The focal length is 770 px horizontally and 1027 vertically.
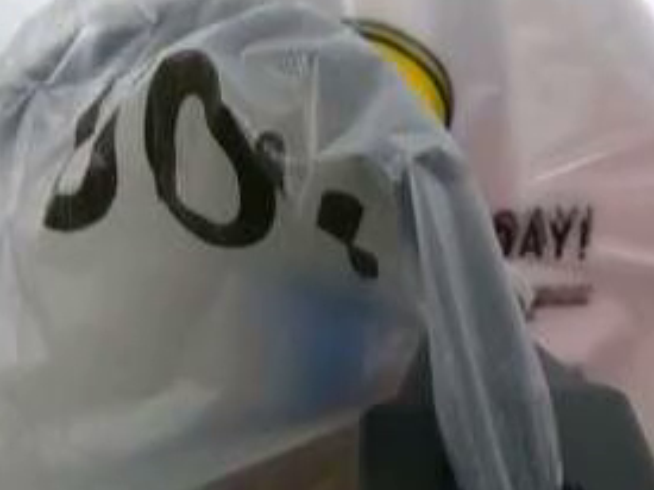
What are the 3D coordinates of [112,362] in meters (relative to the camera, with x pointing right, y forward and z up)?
(-0.043, 0.158, -0.018)

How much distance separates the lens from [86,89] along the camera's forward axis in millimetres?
158

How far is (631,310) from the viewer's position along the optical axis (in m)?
0.335

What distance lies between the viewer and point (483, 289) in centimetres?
11.0

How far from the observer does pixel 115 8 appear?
0.159 meters

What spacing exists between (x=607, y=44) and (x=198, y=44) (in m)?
0.218

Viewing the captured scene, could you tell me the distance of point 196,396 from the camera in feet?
0.506

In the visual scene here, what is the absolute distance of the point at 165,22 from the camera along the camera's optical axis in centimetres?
15.2

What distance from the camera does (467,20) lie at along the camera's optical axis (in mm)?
335

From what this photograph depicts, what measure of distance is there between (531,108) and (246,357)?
0.218 meters

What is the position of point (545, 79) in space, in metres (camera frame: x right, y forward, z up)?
(0.092, 0.326, 0.051)

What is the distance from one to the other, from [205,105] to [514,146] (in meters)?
0.228

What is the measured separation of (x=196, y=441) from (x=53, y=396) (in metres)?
0.032

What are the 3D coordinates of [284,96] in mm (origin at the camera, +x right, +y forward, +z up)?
(-7, 135, 18)

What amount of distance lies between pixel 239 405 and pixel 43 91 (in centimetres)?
6.2

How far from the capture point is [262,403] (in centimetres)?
15.2

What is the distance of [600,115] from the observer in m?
0.319
